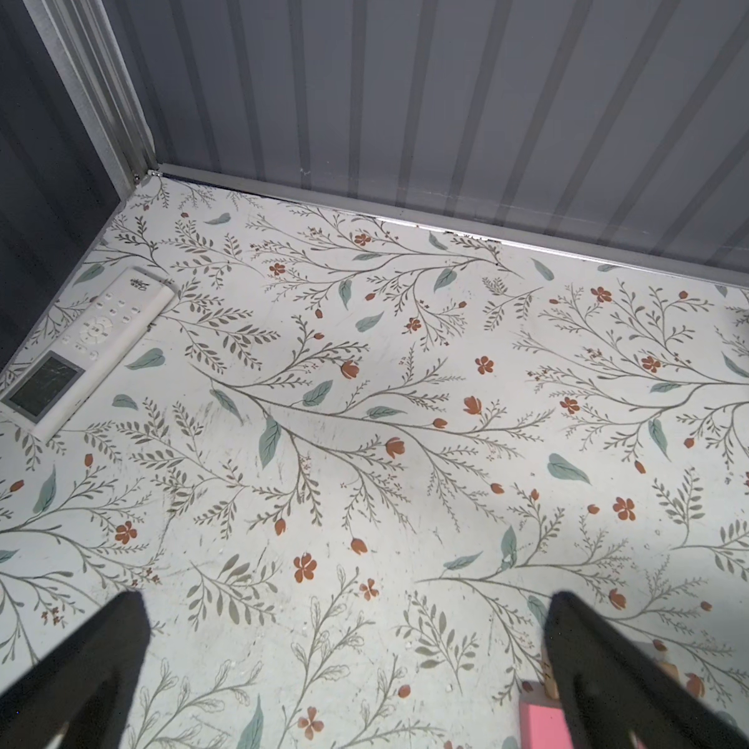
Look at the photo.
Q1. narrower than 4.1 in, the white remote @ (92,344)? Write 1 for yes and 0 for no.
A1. 1

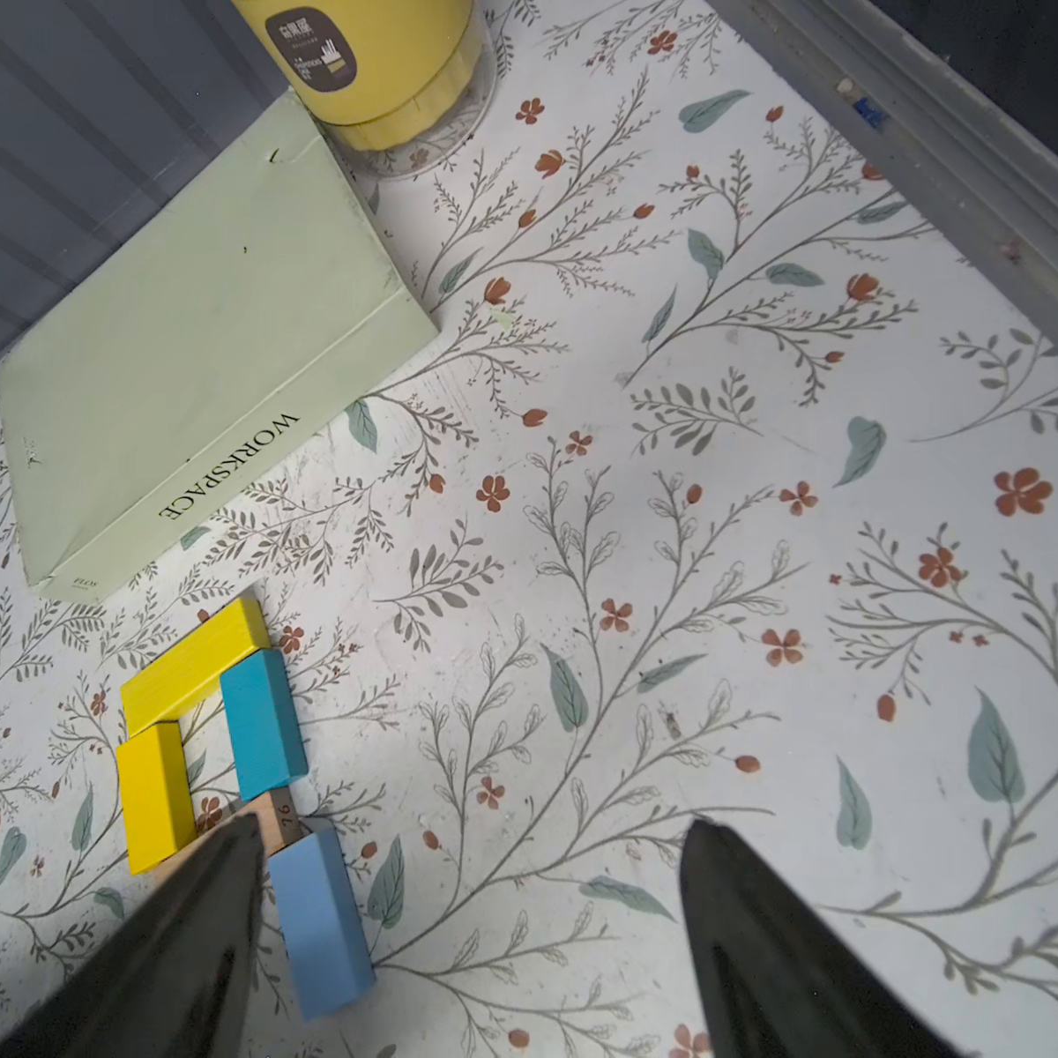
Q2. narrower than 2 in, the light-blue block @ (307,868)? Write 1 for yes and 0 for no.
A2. 1

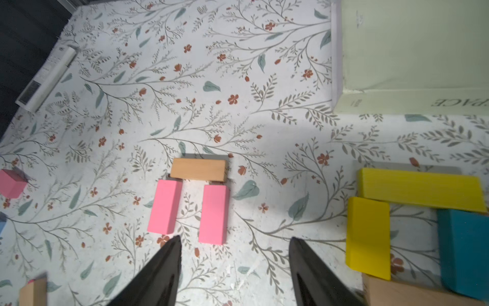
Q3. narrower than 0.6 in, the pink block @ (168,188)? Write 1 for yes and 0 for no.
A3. 0

